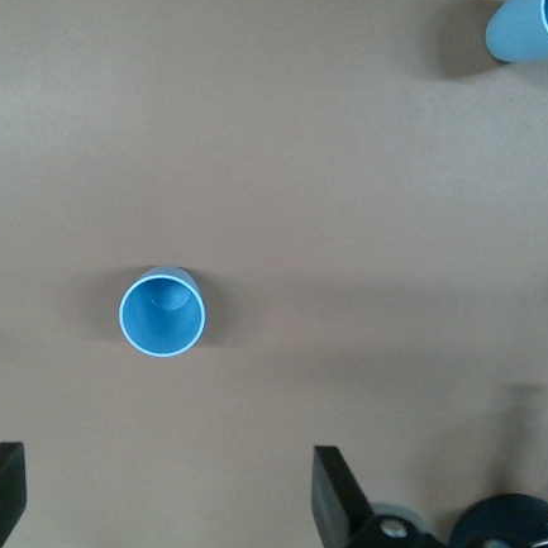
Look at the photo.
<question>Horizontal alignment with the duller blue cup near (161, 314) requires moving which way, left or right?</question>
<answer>Left.</answer>
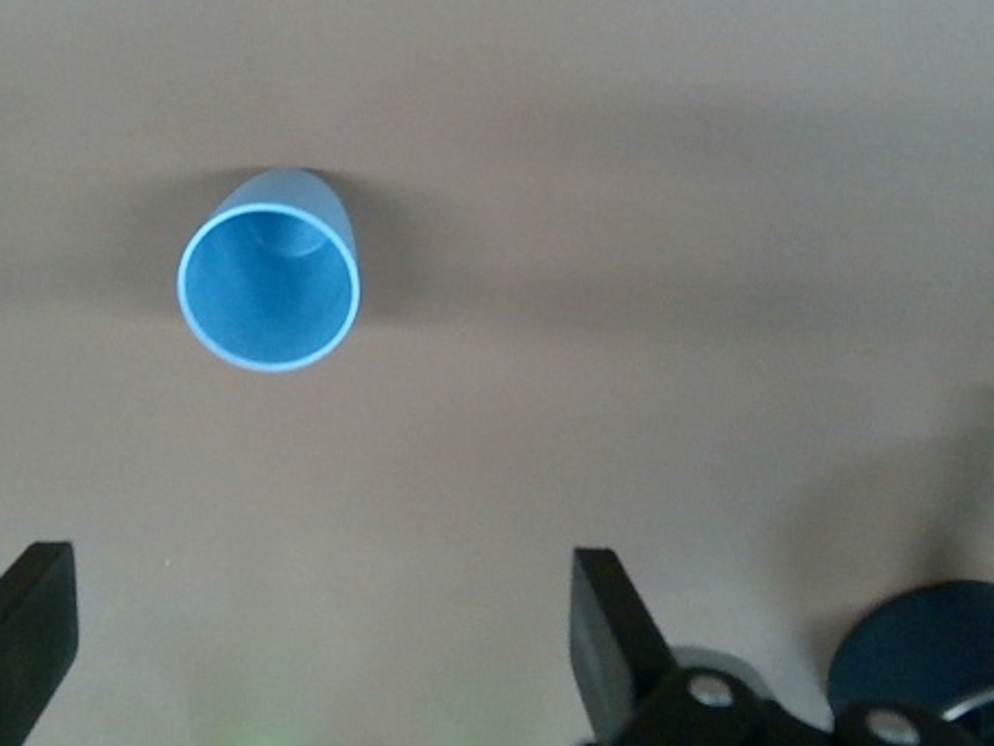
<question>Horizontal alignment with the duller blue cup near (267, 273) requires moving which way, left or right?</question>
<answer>Left.</answer>
